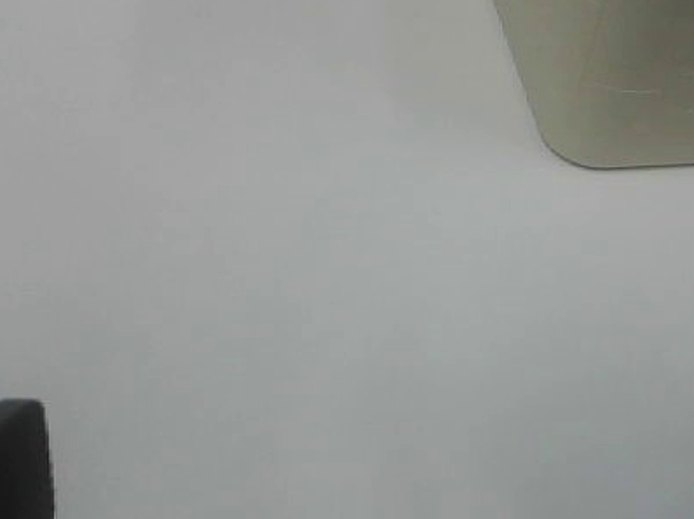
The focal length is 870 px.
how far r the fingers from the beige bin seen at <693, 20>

About 346 mm straight-line.

